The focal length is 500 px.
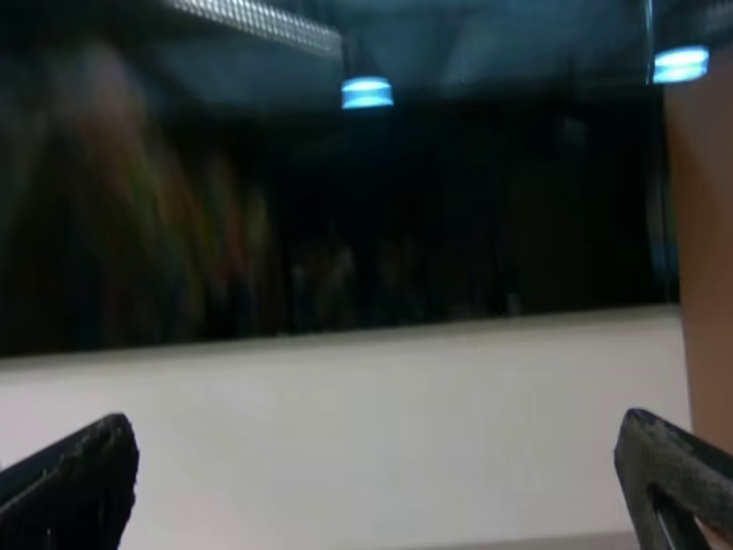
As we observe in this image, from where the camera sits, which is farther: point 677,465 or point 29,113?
point 29,113

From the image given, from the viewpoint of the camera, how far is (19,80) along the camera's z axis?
0.88 metres

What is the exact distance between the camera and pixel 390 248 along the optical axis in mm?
884

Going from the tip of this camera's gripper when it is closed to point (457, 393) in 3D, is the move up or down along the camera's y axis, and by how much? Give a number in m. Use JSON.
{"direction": "down", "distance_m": 0.169}

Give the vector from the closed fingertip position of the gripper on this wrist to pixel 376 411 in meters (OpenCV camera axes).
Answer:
(0.017, 0.200, 0.757)

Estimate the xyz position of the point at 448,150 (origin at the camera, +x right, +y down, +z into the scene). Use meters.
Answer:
(0.145, -0.221, 0.880)

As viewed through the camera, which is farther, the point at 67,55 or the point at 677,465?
the point at 67,55

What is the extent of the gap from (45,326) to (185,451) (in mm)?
345

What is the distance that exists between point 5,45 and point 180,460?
79.9 cm

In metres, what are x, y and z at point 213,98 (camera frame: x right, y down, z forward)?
(-0.272, -0.313, 0.874)

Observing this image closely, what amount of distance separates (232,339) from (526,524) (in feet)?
1.97

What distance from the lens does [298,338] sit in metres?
0.88

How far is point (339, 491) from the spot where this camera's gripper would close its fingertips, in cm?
83.0

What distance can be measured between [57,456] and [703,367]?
95.3 cm

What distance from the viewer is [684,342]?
0.85m

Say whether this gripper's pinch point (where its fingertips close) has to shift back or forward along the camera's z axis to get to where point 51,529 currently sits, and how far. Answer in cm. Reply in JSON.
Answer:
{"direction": "back", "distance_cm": 2.2}

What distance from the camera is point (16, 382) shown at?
0.86 m

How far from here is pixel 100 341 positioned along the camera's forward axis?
0.89m

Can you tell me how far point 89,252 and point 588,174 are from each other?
0.90 meters

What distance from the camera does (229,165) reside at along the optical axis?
0.89 metres

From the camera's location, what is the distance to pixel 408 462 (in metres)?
0.85

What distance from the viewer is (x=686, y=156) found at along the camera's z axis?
2.583ft

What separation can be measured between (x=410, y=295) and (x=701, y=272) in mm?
468

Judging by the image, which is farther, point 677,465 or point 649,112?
point 649,112

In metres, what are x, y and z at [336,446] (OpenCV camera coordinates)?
(-0.051, 0.295, 0.852)
